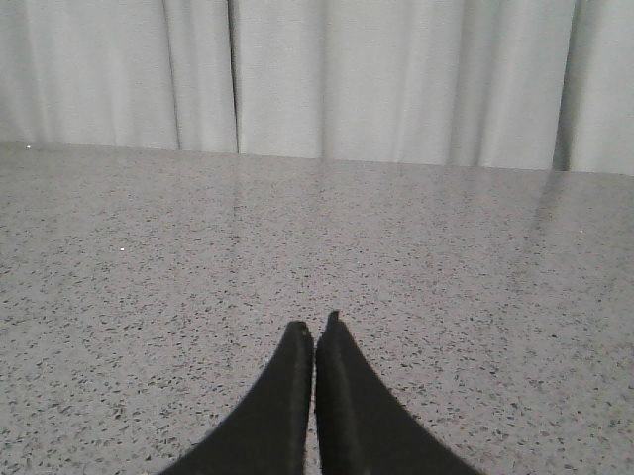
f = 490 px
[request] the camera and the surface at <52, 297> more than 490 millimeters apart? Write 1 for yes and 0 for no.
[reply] 0
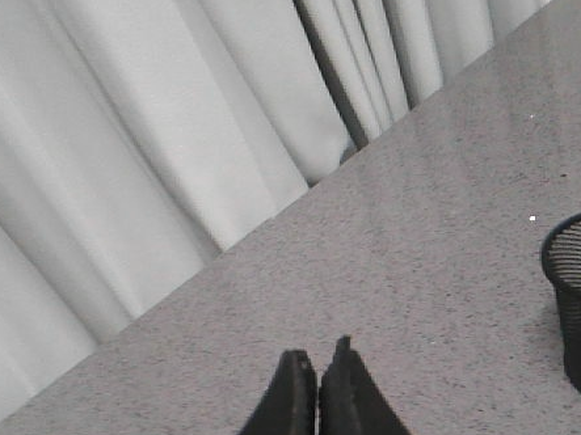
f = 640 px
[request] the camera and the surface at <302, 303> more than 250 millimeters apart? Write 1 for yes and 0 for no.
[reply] 1
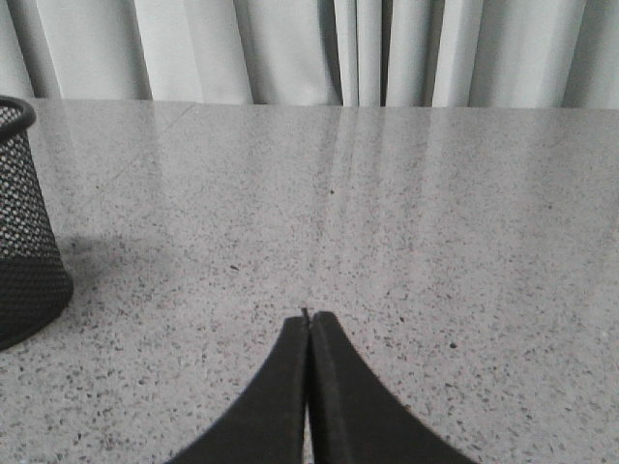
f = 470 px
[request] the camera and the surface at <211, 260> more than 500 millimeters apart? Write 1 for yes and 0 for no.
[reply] 0
